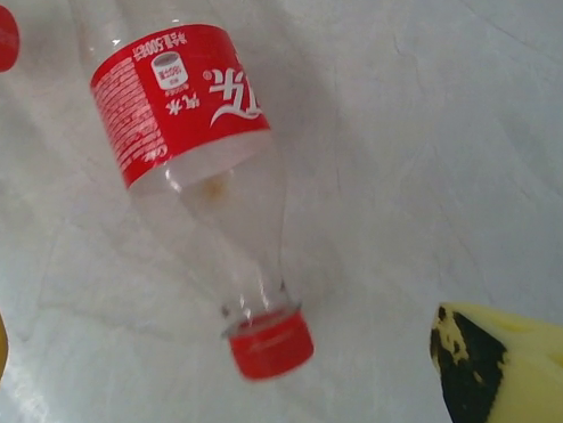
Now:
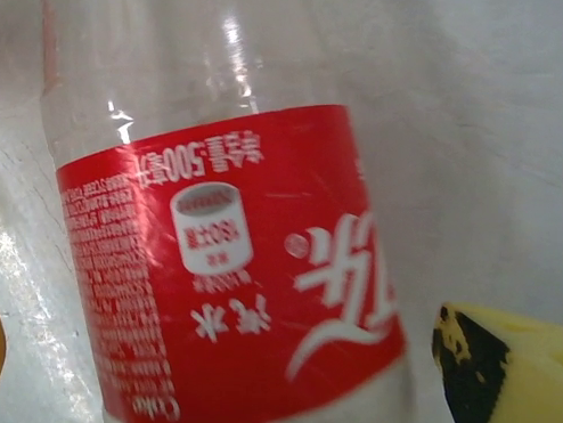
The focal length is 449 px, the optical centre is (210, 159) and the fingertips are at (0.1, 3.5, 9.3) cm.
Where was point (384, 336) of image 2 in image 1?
[255, 117]
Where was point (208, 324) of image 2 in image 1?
[173, 108]
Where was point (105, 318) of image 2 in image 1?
[127, 127]
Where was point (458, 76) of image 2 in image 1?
[296, 31]
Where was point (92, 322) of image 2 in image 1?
[120, 135]
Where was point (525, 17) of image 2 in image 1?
out of view
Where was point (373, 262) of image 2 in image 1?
[246, 88]
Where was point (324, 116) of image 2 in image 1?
[213, 29]
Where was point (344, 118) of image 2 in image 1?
[226, 36]
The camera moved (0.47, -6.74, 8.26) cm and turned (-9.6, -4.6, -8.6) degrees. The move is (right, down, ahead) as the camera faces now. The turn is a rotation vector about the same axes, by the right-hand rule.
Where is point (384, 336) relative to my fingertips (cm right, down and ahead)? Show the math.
Same point in image 1: (255, 117)
Lens distortion: small
Without the rotation = (255, 117) rotated by (9.6, 4.6, 8.6) degrees = (305, 49)
Parallax in y = 49 - 336 = -287 px
Pixels from centre = 49 - 159 = -110 px
Depth = (focal length × move down - pixels from centre × move ahead) / parallax = (449 × (-6.74) - (-110) × 8.26) / (-287) = (-3026.26 - (-908.6)) / (-287) = -2117.66 / (-287) = 7.4 cm
Right of the camera = (x - centre x) × depth / focal length = (384 - 210) × 7.4 / 449 = 2.9 cm
Down from the camera = (y - centre y) × depth / focal length = (336 - 159) × 7.4 / 449 = 2.9 cm
From the fingertips = (right, down, depth) - fingertips = (2.9, 2.9, 7.4) - (0.1, 3.5, 9.3) = (2.8, -0.6, -1.9) cm
Is that point where the fingertips would close? maybe
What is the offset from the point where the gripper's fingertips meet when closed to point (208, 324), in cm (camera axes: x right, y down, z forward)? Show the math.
Same point in image 1: (173, 108)
Lens distortion: small
Without the rotation = (173, 108) rotated by (9.6, 4.6, 8.6) degrees = (222, 28)
Parallax in y = 28 - 324 = -296 px
Pixels from centre = 28 - 159 = -131 px
Depth = (focal length × move down - pixels from centre × move ahead) / parallax = (449 × (-6.74) - (-131) × 8.26) / (-296) = (-3026.26 - (-1082.06)) / (-296) = -1944.2 / (-296) = 6.6 cm
Right of the camera = (x - centre x) × depth / focal length = (208 - 210) × 6.6 / 449 = 0.0 cm
Down from the camera = (y - centre y) × depth / focal length = (324 - 159) × 6.6 / 449 = 2.4 cm
From the fingertips = (right, down, depth) - fingertips = (0.0, 2.4, 6.6) - (0.1, 3.5, 9.3) = (-0.1, -1.1, -2.7) cm
Is that point where the fingertips would close? no
